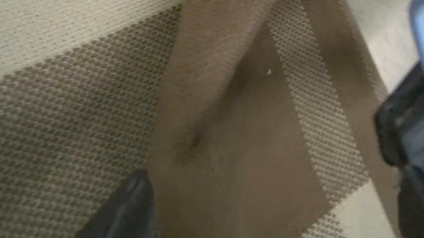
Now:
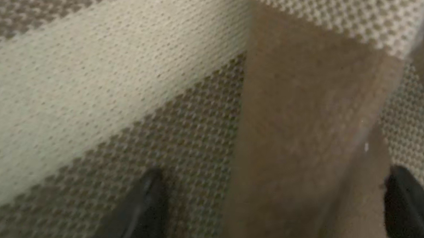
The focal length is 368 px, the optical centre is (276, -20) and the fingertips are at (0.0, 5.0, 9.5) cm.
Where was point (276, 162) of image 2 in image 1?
[197, 43]
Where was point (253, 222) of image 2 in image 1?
[181, 81]
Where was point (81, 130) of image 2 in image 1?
[62, 38]
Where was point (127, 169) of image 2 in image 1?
[93, 68]
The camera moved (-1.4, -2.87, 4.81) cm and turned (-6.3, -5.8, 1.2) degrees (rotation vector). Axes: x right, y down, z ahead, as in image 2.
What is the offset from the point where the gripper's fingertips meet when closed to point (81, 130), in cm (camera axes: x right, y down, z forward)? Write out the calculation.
Same point in image 1: (62, 38)
Lens distortion: small
With the camera's turn undone = (62, 38) rotated by (6.3, 5.8, -1.2) degrees = (112, -1)
Shift in y = -1 − 130 = -131 px
Pixels from centre = -1 − (-20) = 19 px
Depth = (focal length × move down − pixels from centre × move ahead) ÷ shift = (368 × (-2.87) − 19 × 4.81) ÷ (-131) = (-1056.16 − 91.39) ÷ (-131) = -1147.55 ÷ (-131) = 8.8 cm
Right of the camera ≈ -4.6 cm
Down from the camera ≈ 3.4 cm
From the fingertips = (right, down, depth) − fingertips = (-4.6, 3.4, 8.8) − (0.0, 5.0, 9.5) = (-4.6, -1.6, -0.7) cm
Between the fingers? no
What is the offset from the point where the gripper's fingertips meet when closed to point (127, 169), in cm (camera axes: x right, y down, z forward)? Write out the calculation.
Same point in image 1: (93, 68)
Lens distortion: small
With the camera's turn undone = (93, 68) rotated by (6.3, 5.8, -1.2) degrees = (142, 27)
Shift in y = 27 − 169 = -142 px
Pixels from centre = 27 − (-20) = 47 px
Depth = (focal length × move down − pixels from centre × move ahead) ÷ shift = (368 × (-2.87) − 47 × 4.81) ÷ (-142) = (-1056.16 − 226.07) ÷ (-142) = -1282.23 ÷ (-142) = 9.0 cm
Right of the camera ≈ -3.7 cm
Down from the camera ≈ 4.4 cm
From the fingertips = (right, down, depth) − fingertips = (-3.7, 4.4, 9.0) − (0.0, 5.0, 9.5) = (-3.7, -0.6, -0.5) cm
Between the fingers? maybe
